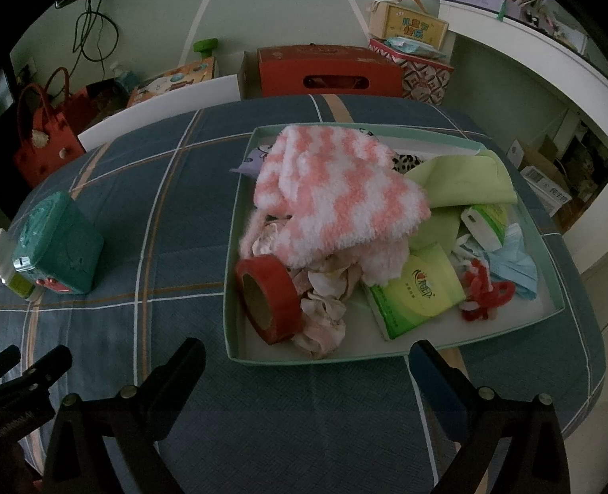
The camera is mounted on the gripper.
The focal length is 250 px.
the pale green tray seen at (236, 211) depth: 7.0 inches.
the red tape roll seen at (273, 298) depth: 4.6 inches.
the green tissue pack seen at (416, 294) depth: 5.5 inches.
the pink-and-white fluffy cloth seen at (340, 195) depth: 3.8 inches.
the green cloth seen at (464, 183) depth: 6.8 inches.
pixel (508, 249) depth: 6.4 inches.
